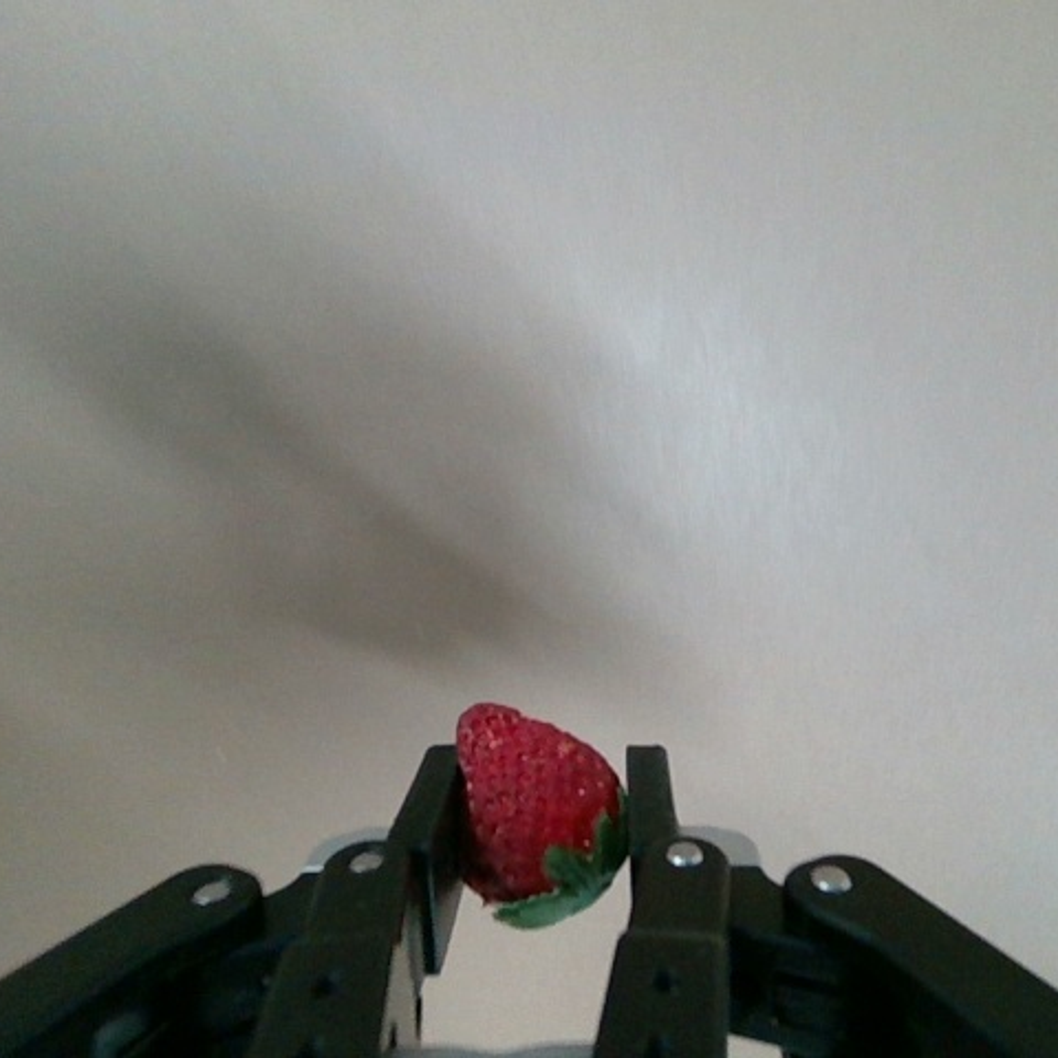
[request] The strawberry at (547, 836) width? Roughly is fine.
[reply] A gripper closing on the strawberry at (547, 836) needs an opening of about 1in.
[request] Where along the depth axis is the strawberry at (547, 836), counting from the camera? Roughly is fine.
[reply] Relative to the camera, the strawberry at (547, 836) sits at a depth of 5in.
